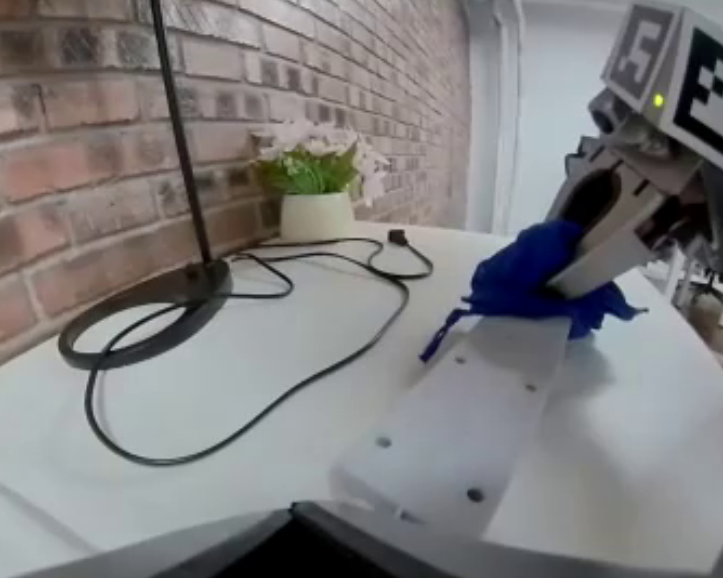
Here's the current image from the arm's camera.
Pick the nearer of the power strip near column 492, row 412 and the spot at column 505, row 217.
the power strip near column 492, row 412

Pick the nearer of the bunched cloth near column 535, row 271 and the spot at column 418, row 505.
the spot at column 418, row 505

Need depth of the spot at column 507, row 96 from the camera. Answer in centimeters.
279.4 cm

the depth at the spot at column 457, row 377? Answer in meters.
0.154 m

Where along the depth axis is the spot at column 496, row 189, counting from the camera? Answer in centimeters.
308.6 cm

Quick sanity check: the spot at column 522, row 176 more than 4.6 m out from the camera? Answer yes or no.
no

